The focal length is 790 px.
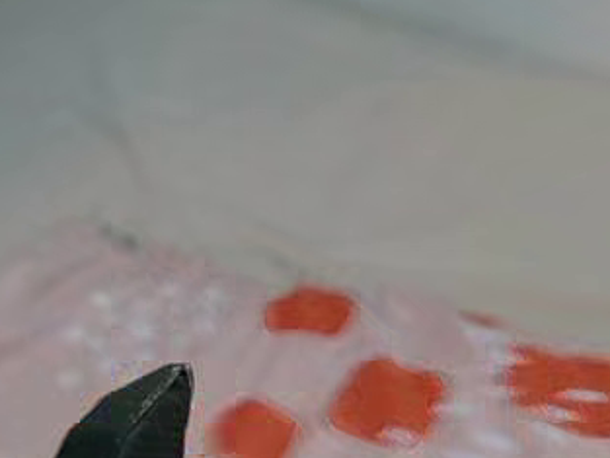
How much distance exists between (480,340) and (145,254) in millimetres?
238

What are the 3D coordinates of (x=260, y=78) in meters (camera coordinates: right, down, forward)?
(-0.048, -0.164, 0.888)

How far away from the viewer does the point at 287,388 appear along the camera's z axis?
1.287ft

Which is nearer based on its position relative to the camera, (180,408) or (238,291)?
(180,408)

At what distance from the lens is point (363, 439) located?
0.36 metres

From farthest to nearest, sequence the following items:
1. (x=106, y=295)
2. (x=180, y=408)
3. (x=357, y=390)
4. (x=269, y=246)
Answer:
(x=269, y=246), (x=106, y=295), (x=357, y=390), (x=180, y=408)

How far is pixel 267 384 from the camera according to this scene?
396 mm

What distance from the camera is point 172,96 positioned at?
87.9cm

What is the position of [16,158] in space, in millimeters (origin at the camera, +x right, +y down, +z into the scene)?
(-296, -71, 843)

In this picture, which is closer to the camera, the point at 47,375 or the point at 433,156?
the point at 47,375

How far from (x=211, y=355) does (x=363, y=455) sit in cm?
10.8

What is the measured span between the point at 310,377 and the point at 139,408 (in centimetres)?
30.6

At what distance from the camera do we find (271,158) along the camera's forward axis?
80.1 cm

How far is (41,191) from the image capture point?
0.81 metres

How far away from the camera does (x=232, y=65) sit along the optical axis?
908mm

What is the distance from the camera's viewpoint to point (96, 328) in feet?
1.51

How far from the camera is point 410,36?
93.8cm

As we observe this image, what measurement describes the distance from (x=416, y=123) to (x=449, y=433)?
1.693 feet

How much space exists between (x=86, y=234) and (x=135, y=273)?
72 millimetres

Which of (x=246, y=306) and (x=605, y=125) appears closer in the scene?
(x=246, y=306)

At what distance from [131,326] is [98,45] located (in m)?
0.59

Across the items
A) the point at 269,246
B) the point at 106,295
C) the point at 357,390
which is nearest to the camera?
the point at 357,390

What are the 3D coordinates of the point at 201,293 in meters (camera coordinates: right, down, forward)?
(-0.061, 0.038, 0.472)
